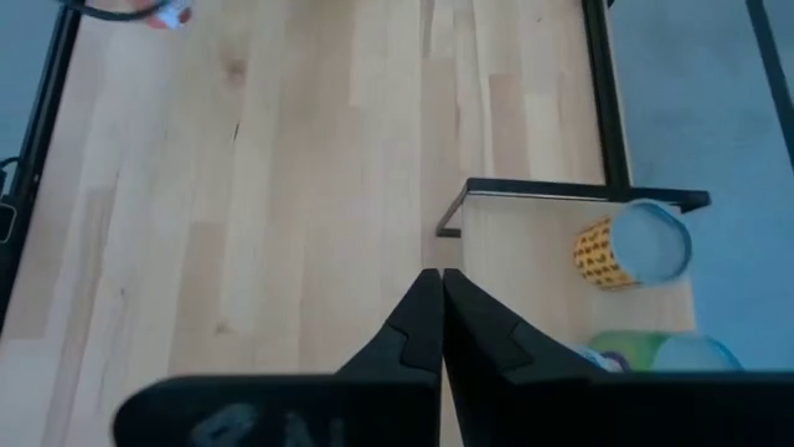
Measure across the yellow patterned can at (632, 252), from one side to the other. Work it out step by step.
Physical size: about 5.8 cm
Opposite edges: (625, 204), (637, 284)
Size in the image = sqrt((637 - 625)^2 + (284 - 204)^2) = 81 px
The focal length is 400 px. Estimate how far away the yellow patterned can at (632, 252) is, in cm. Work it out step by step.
Distance from the camera = focal length * physical size / size in the image = 400 * 5.8 / 81 = 28.6 cm
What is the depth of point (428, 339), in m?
0.066
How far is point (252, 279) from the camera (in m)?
0.470
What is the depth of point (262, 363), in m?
0.447
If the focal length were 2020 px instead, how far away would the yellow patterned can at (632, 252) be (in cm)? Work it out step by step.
Distance from the camera = focal length * physical size / size in the image = 2020 * 5.8 / 81 = 144.6 cm
